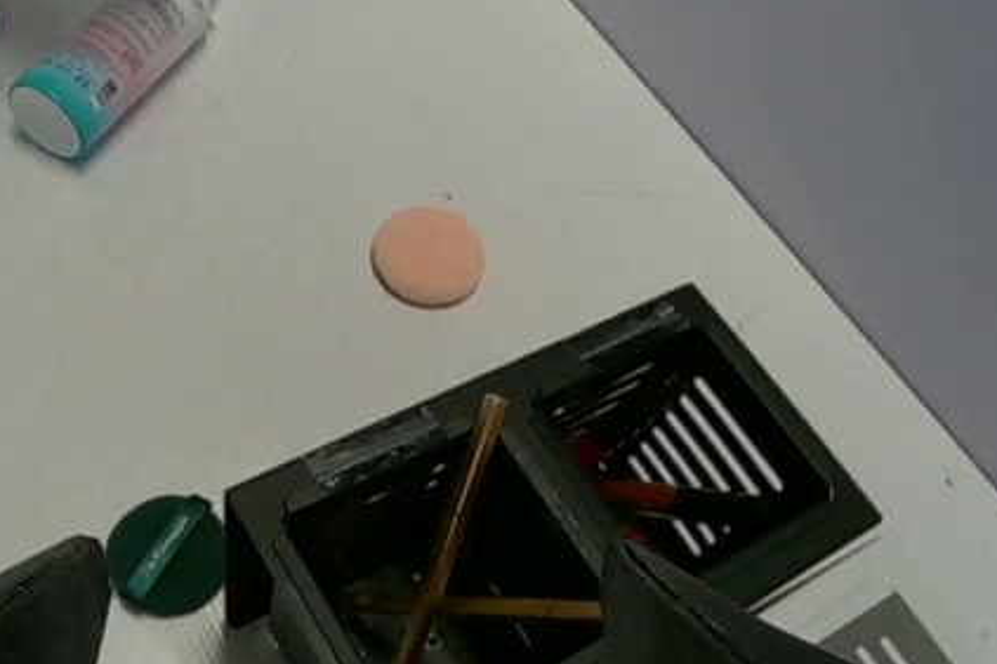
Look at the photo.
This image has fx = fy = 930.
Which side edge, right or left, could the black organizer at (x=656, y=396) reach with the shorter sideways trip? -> Right.
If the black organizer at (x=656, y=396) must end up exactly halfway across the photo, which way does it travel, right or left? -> Left.
